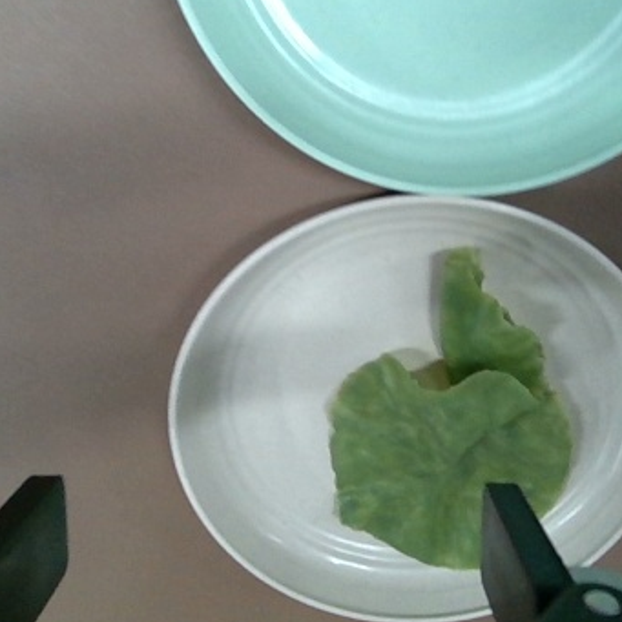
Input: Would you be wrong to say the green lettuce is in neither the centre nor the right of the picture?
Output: yes
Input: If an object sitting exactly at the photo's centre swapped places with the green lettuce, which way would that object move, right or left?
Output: right
